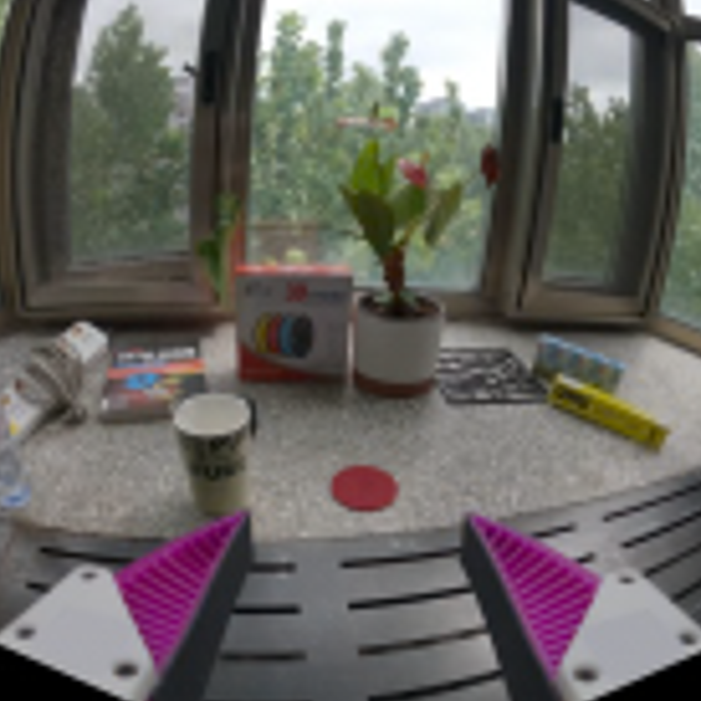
Query: If I'm looking through this camera, how far away is the stone windowsill @ column 452, row 437, in inches?
Result: Looking through the camera, the stone windowsill @ column 452, row 437 is about 27.8 inches away.
Query: Is the point at column 381, row 23 less than 60 inches from the camera? True or false?
Result: true
Query: If I drew a straight line from the stone windowsill @ column 452, row 437 to the point at column 657, row 212, how long would it be, in inches?
Result: As the crow flies, the stone windowsill @ column 452, row 437 to the point at column 657, row 212 is 40.7 inches.
Query: Measured from the camera, is the point at column 12, row 120 farther than the point at column 698, row 509? True or false?
Result: true
Query: Can you tell me which is farther away, the point at column 74, row 217 or the point at column 657, row 212?
Result: Of the point at column 74, row 217 and the point at column 657, row 212, the one farther from the camera is the point at column 657, row 212.
Query: What depth does the camera see the point at column 376, row 365 at, in inches?
Result: In camera coordinates, the point at column 376, row 365 has a depth of 31.2 inches.
